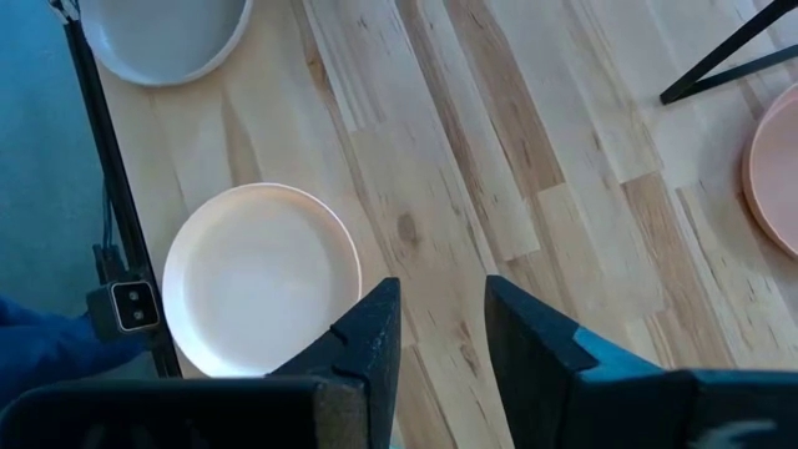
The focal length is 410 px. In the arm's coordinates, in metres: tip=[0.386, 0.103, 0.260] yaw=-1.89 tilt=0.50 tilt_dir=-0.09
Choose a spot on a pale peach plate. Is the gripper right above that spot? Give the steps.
Pale peach plate: pixel (771, 156)
Where the gripper would land: (454, 282)
Offset right in the image ≈ 0.286 m
Offset up in the image ≈ 0.111 m
Image right, in the arm's axes = (cos(yaw), sin(yaw)) = (cos(-1.89), sin(-1.89)) = (-0.314, -0.949)
Image up, in the arm's axes = (-sin(yaw), cos(yaw)) = (0.949, -0.314)
Move = offset right × image right + offset up × image up = 0.286 × (-0.314, -0.949) + 0.111 × (0.949, -0.314) = (0.016, -0.306) m
Target = tip + move = (0.386, 0.103) + (0.016, -0.306) = (0.402, -0.203) m
Distance to move = √(0.016² + (-0.306)²) = 0.306 m
Lined up (within 0.02 m)? 0.306 ≥ 0.02, so no
